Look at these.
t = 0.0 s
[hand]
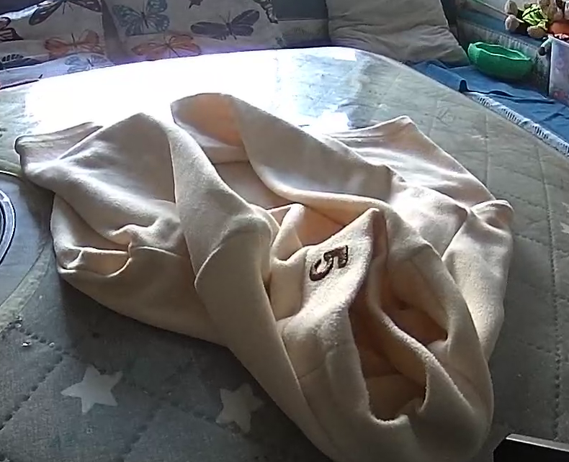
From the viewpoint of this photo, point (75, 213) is 29 cm away.
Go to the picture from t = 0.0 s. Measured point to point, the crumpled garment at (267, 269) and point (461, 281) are 10 cm apart.
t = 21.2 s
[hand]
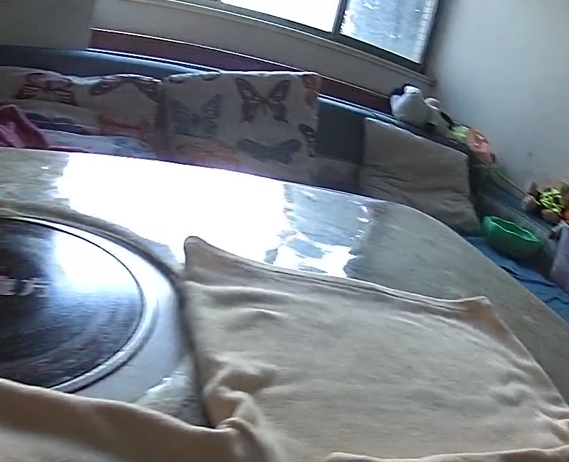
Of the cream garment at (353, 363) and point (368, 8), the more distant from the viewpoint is point (368, 8).
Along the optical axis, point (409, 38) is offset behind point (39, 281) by 288 cm.
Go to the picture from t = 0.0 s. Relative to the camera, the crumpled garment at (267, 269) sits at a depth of 21 cm.
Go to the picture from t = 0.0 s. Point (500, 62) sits 194 cm from the camera.
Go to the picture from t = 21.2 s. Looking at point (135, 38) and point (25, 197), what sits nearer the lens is point (25, 197).
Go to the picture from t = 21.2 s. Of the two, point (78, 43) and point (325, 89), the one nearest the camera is point (78, 43).
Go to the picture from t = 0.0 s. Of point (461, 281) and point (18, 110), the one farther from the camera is point (18, 110).
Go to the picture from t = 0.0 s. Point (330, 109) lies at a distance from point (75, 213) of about 28 cm.
